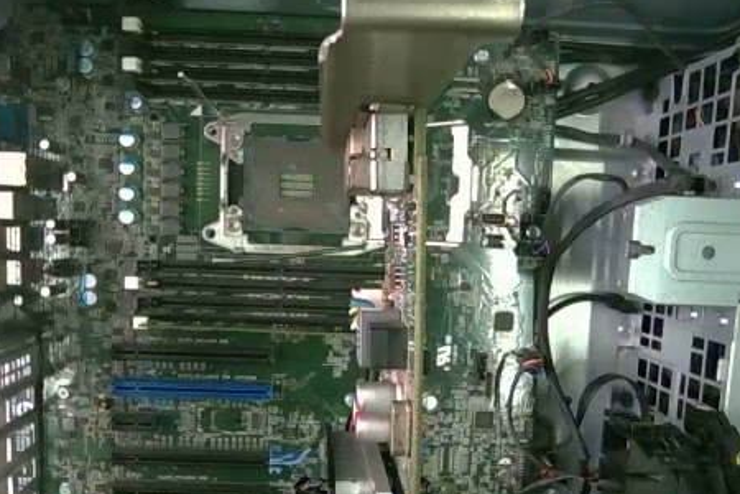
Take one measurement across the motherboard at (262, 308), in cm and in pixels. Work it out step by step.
Actual size ≈ 28.8 cm
Opposite edges: (12, 294), (529, 323)
Size in the image = √((529 - 12)² + (323 - 294)²) = 518 px
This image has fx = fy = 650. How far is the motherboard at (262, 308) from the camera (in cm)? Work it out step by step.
Distance from the camera = focal length × actual size / size in the image = 650 × 28.8 / 518 = 36.1 cm
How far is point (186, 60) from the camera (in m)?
0.345
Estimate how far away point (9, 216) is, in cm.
32.8
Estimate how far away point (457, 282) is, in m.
0.366
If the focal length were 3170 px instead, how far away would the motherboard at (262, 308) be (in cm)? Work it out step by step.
Distance from the camera = focal length × actual size / size in the image = 3170 × 28.8 / 518 = 176.2 cm
